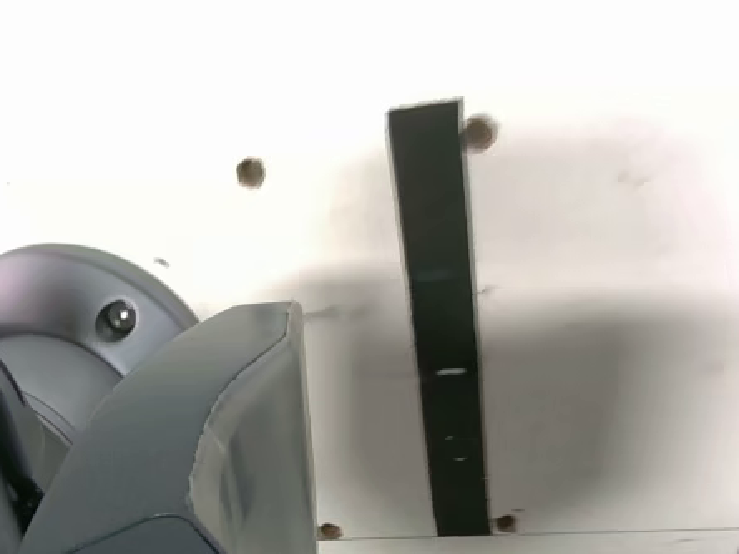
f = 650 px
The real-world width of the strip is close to 1.9 cm.
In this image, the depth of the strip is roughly 20.2 cm.
